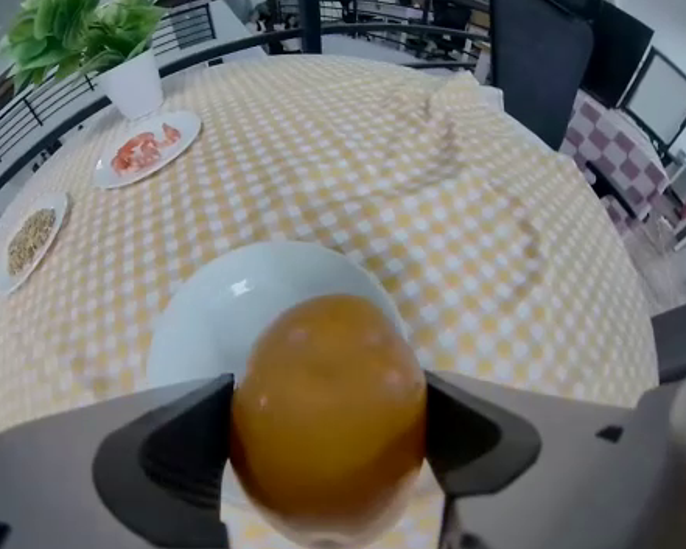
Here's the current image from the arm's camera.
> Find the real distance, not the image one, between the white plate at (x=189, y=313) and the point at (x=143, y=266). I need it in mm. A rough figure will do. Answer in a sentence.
The 3D distance between the white plate at (x=189, y=313) and the point at (x=143, y=266) comes to 68mm.
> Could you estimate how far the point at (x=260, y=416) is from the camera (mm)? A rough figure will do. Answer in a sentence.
The distance between the lens and the point at (x=260, y=416) is 74mm.
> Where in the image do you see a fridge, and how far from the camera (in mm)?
I can't spot any fridge.
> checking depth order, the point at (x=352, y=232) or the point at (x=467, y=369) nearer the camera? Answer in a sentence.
Of the point at (x=352, y=232) and the point at (x=467, y=369), the shallower in depth is the point at (x=467, y=369).
